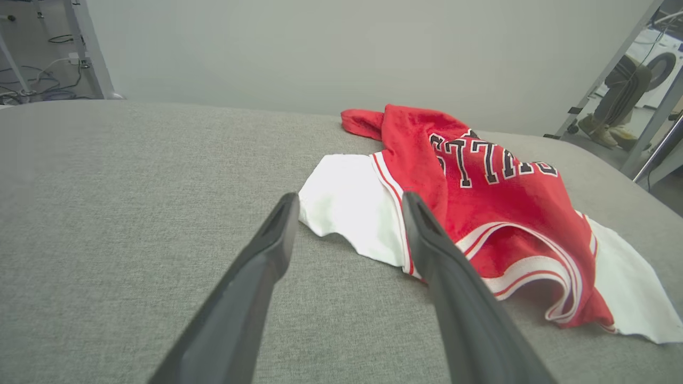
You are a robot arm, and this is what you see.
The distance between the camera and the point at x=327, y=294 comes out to 19 centimetres.
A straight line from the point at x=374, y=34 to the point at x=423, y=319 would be 54 centimetres long.
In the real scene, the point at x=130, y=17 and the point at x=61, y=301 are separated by 56 centimetres, point to point.
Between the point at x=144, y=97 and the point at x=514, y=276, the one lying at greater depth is the point at x=144, y=97.
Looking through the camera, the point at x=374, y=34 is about 54 centimetres away.
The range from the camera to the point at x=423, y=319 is 19 centimetres.
